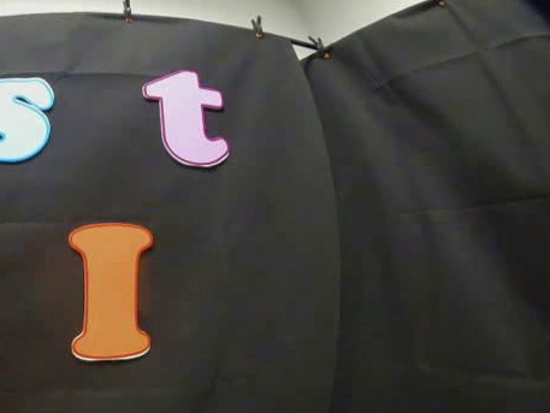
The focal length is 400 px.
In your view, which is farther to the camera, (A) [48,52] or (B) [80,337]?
(A) [48,52]

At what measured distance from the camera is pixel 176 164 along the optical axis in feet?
2.631

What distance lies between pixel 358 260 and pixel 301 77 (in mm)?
593

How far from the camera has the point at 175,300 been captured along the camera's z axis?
726mm

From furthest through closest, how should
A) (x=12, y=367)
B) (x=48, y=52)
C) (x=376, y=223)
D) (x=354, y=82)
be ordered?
1. (x=354, y=82)
2. (x=376, y=223)
3. (x=48, y=52)
4. (x=12, y=367)

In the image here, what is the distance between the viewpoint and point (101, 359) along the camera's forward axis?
62.2 centimetres

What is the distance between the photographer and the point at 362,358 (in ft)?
2.773

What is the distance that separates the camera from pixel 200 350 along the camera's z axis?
73.2 cm

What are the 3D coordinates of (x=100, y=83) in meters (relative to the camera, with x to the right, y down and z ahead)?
(-0.346, -0.328, 0.767)

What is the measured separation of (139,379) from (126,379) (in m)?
0.025

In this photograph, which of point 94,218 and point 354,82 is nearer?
point 94,218

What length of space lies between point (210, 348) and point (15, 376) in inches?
16.07

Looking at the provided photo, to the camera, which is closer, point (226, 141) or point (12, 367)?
point (12, 367)

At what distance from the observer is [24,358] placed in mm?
544

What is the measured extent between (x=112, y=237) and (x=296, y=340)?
49.5 centimetres

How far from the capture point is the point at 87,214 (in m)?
0.675

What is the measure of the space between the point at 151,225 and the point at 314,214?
0.416m

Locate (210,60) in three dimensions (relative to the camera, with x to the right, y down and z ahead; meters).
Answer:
(-0.121, -0.432, 0.948)

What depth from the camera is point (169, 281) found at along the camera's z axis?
72.8cm

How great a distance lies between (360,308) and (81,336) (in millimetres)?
642

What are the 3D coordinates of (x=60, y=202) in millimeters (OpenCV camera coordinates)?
(-401, -19, 654)

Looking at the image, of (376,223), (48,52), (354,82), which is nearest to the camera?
(48,52)

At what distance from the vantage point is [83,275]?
645 mm
